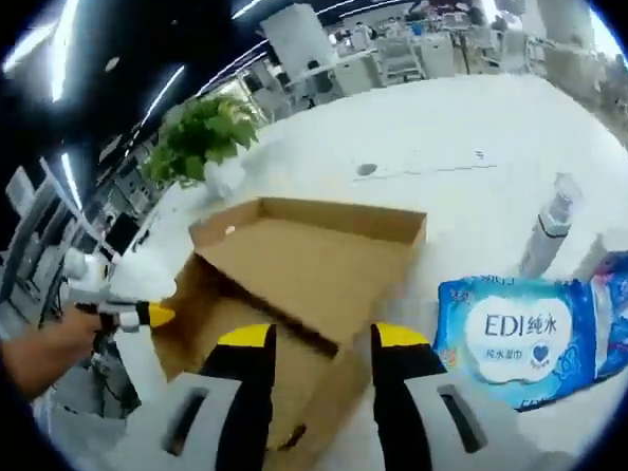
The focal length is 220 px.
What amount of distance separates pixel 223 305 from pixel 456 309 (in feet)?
1.075

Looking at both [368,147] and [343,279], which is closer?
[343,279]

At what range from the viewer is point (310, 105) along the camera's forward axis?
2.908 meters

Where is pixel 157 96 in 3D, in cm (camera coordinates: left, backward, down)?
(406.5, -378.9, -348.8)

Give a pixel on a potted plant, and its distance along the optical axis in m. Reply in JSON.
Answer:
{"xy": [201, 135], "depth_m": 0.496}

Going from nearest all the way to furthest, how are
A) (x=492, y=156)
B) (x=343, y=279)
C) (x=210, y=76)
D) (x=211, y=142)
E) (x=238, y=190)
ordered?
(x=343, y=279), (x=492, y=156), (x=211, y=142), (x=238, y=190), (x=210, y=76)

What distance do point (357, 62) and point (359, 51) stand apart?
8.032ft

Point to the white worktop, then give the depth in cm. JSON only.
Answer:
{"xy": [458, 135], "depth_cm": 33.8}

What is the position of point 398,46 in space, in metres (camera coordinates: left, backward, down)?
(-1.020, -1.856, -2.318)

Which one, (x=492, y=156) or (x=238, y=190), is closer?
(x=492, y=156)

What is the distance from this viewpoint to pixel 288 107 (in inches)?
105.29

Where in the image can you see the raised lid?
(298, 258)

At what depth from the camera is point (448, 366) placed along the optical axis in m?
0.125

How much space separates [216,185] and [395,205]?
1.750ft

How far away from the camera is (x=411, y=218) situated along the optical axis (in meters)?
0.228

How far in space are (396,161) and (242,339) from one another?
0.384m

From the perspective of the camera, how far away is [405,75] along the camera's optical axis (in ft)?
6.908

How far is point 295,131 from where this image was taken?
2.556 ft

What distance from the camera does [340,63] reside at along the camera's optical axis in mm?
2258

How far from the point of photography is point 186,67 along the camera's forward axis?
3541mm
